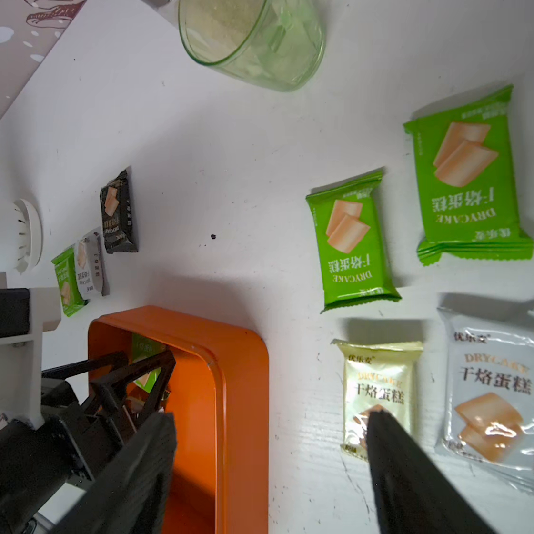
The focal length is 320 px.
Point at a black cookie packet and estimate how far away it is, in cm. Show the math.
Position in the image: (115, 191)
Endpoints: (111, 180), (121, 251)
Apparent size = √((121 − 111)² + (251 − 180)²) = 72 px
Physical size ≈ 7.9 cm
Distance from the camera = focal length × physical size / apparent size = 320 × 7.9 / 72 = 35.1 cm
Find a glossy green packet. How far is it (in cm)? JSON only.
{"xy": [461, 139], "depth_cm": 17.1}
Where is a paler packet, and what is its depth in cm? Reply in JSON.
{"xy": [496, 411], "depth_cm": 16.4}
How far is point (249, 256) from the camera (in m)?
0.274
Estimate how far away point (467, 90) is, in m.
0.180
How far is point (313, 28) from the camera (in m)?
0.209
